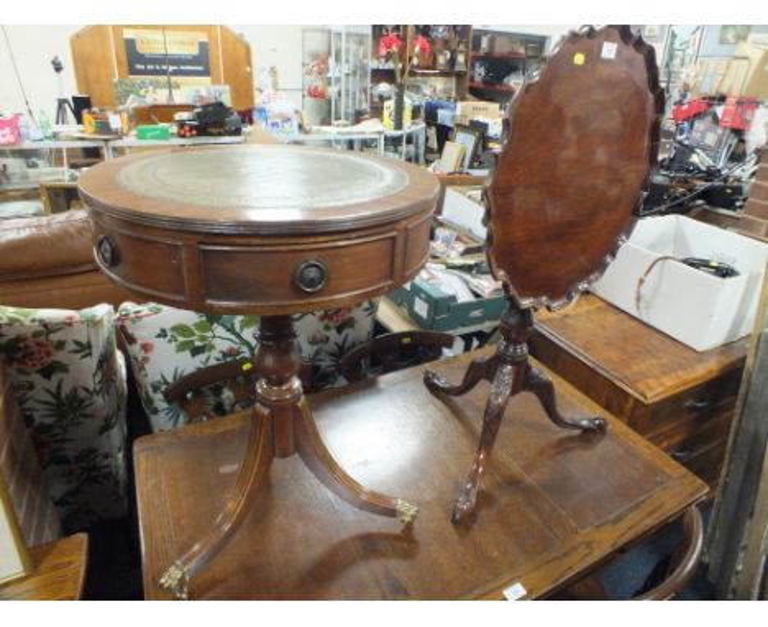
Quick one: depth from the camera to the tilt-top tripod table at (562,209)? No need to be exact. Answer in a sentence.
The camera sees the tilt-top tripod table at (562,209) at a depth of 124 centimetres.

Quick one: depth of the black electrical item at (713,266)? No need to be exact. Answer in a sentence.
The camera sees the black electrical item at (713,266) at a depth of 177 centimetres.

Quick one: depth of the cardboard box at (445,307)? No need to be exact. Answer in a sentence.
The camera sees the cardboard box at (445,307) at a depth of 177 centimetres.

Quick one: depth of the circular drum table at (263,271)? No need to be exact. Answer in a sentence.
The camera sees the circular drum table at (263,271) at a depth of 95 centimetres.

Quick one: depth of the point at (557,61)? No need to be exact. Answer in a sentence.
The camera sees the point at (557,61) at a depth of 113 centimetres.

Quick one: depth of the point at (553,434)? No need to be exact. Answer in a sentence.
The camera sees the point at (553,434) at a depth of 149 centimetres.

